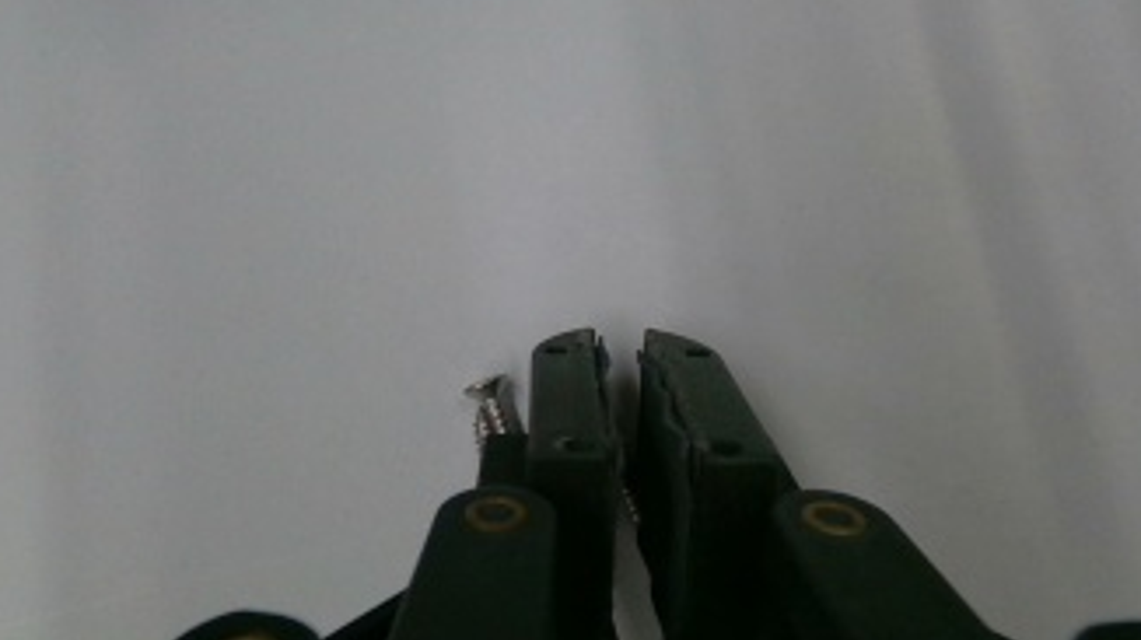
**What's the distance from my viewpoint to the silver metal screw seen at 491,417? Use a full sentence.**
The silver metal screw seen at 491,417 lies at roughly 11.6 cm from the camera.

